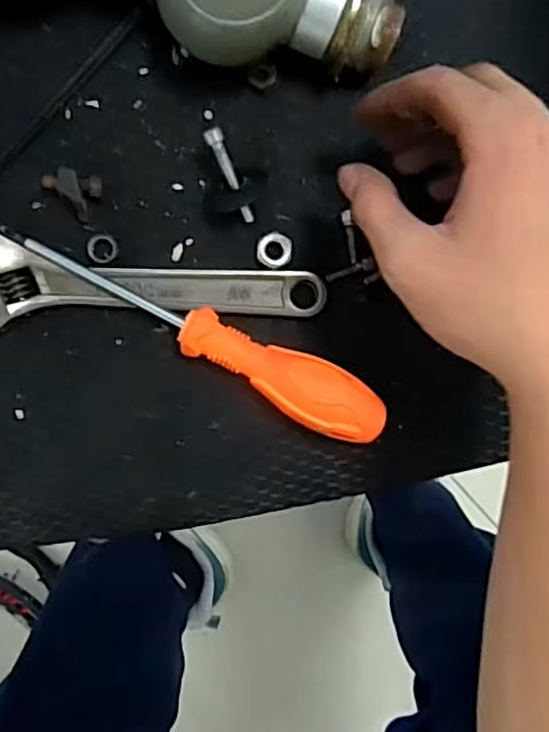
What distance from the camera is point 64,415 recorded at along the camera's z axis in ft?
1.104

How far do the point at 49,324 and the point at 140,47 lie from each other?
0.142 m

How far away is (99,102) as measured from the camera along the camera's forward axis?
0.327m

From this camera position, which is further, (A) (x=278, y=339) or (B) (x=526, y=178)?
(A) (x=278, y=339)

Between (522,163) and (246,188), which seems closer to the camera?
(522,163)

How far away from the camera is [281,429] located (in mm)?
338

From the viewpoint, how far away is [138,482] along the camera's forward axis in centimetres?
33.9

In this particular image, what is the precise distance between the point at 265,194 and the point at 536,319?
0.514 ft

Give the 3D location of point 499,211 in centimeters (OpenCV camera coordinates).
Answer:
(7.6, -5.2, 22.8)

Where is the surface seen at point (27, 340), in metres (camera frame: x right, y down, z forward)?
(-0.124, -0.012, 0.330)

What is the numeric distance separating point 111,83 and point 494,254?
20.8 cm

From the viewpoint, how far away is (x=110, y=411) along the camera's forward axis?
33.7cm

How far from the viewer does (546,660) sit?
0.794 feet

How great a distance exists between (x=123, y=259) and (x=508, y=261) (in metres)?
0.186

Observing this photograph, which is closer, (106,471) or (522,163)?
(522,163)

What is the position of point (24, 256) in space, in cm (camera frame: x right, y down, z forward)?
(-12.2, -5.3, 32.1)

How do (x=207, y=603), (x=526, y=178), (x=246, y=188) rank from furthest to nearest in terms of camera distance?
(x=207, y=603) > (x=246, y=188) > (x=526, y=178)

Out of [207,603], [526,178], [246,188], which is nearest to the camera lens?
[526,178]

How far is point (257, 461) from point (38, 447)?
113mm

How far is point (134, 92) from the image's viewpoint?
0.327m

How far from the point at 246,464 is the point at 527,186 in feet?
0.621

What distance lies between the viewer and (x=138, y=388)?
335mm

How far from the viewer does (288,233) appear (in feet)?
1.087
